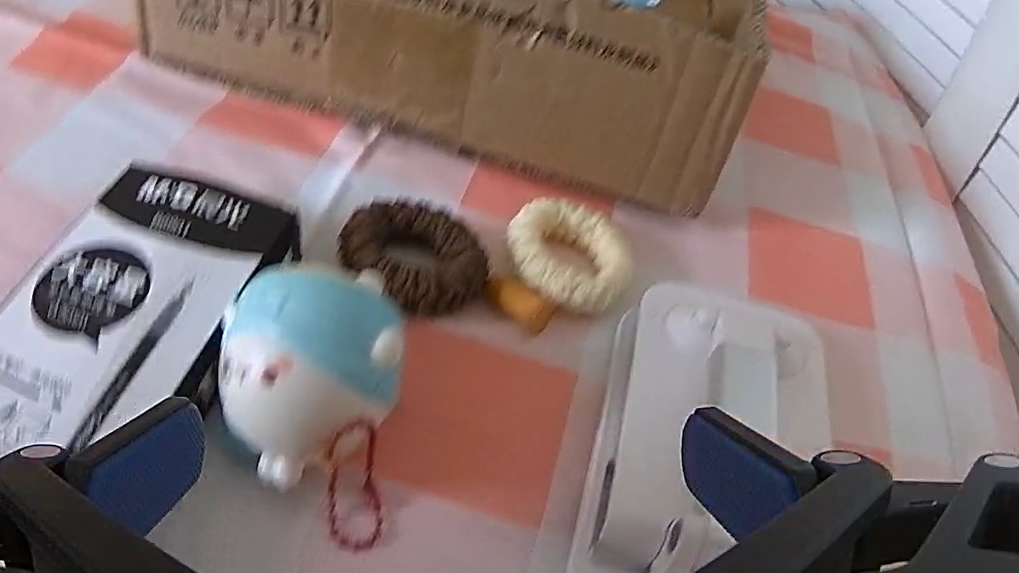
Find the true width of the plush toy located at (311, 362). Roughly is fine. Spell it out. four centimetres
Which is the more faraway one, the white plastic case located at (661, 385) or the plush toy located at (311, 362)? the white plastic case
